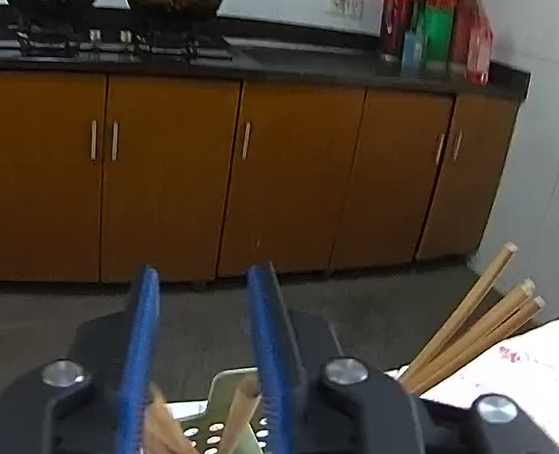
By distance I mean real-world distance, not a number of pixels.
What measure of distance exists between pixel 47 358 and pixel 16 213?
42.5 cm

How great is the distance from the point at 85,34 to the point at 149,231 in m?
0.632

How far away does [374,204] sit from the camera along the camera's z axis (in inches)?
68.31

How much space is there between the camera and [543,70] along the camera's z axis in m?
1.677

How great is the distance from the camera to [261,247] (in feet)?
5.409

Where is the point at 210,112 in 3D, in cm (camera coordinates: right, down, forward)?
(-19.0, -32.0, 136.4)

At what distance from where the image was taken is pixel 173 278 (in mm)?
1587

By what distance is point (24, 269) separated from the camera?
138.3 cm

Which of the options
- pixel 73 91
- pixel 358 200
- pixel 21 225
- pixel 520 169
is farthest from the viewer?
pixel 520 169

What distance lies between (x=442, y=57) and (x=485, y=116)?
35.5 centimetres

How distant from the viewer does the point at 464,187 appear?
186.6 centimetres

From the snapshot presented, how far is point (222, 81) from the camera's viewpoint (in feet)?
4.384

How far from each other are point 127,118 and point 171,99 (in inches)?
5.19

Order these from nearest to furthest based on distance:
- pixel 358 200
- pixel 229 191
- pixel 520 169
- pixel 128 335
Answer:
pixel 128 335, pixel 229 191, pixel 358 200, pixel 520 169

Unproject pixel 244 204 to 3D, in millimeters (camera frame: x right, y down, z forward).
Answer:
(-109, -68, 1549)

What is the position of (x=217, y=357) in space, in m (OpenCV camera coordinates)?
(-0.168, 0.373, 1.387)

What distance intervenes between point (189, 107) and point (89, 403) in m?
1.334

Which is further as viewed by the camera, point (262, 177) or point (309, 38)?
point (309, 38)

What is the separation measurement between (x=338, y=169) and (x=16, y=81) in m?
1.010

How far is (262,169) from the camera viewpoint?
4.954 ft

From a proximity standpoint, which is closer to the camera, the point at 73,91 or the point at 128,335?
the point at 128,335

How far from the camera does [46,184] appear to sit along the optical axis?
1.285 metres
